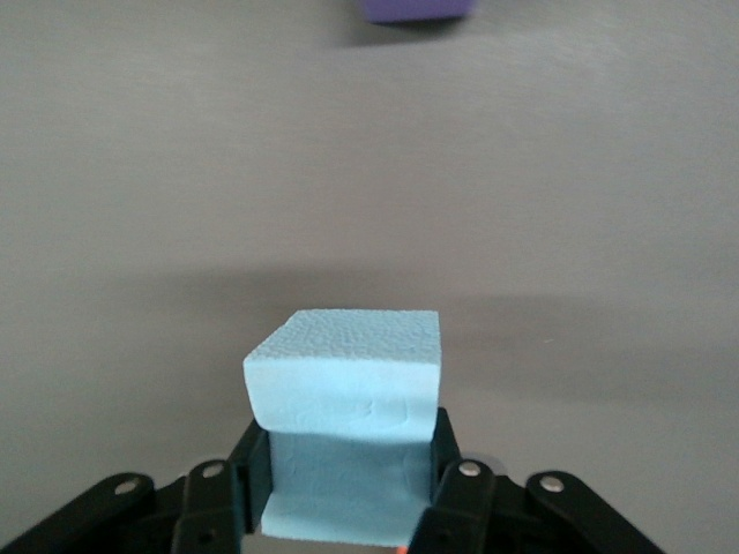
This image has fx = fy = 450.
(1) Give the range difference of the spot at pixel x=173, y=159 relative to the spot at pixel x=401, y=498. Give it in cm.
Solution: 16.1 cm
(2) Give the range difference of the spot at pixel x=379, y=234 relative to the blue block near x=348, y=387. Give it in cm.
Solution: 16.5 cm
(3) Give the range difference of the spot at pixel x=64, y=345 relative to the spot at pixel x=634, y=184. Give it in cm.
Solution: 6.6 cm
(4) Give the range difference of the spot at pixel x=490, y=434 relative to the spot at pixel x=94, y=529. Give it in cm.
Solution: 23.1 cm
(5) dist the spot at pixel x=64, y=345 to the spot at pixel x=490, y=434 in cm?
Solution: 32.8 cm
